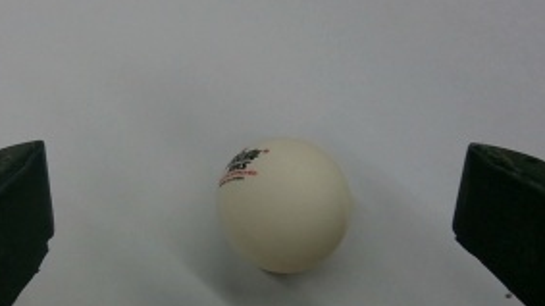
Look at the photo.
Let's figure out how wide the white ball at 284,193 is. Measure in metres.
0.037 meters.
